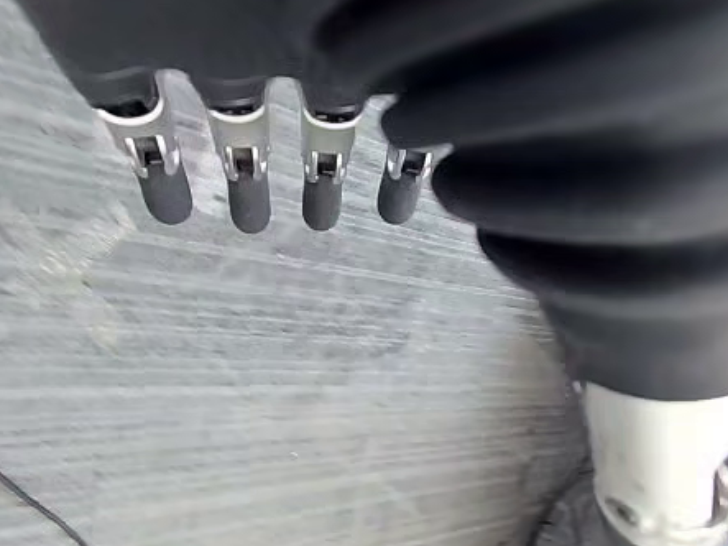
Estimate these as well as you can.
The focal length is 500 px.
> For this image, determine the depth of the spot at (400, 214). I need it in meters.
0.187 meters.
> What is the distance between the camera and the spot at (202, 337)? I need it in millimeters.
658 millimeters.
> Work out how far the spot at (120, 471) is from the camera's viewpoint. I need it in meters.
0.644 meters.
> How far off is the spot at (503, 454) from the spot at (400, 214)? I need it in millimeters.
974 millimeters.
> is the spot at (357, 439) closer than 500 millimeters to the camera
No.
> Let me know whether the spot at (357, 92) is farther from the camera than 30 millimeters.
Yes.
